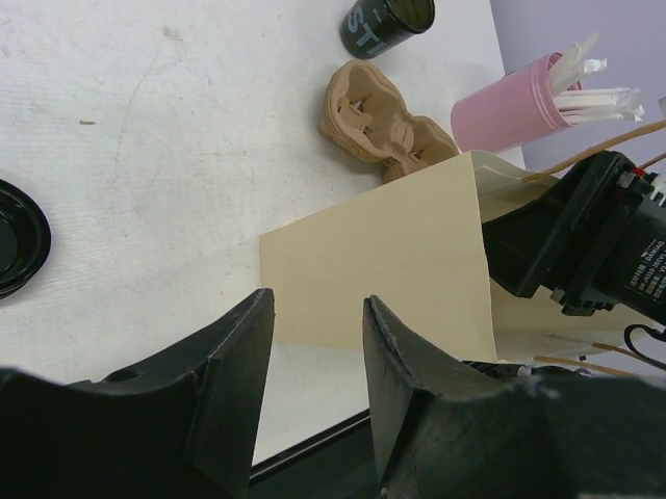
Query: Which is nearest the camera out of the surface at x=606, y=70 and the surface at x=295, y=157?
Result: the surface at x=295, y=157
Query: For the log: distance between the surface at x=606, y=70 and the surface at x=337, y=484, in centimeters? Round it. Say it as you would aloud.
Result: seventy-seven centimetres
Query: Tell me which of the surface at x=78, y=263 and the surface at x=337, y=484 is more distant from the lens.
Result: the surface at x=337, y=484
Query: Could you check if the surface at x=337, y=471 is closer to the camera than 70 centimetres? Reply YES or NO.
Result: YES
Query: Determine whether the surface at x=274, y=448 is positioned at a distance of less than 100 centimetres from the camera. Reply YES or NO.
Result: YES
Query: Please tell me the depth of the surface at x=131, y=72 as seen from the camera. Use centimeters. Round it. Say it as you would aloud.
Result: thirty-eight centimetres
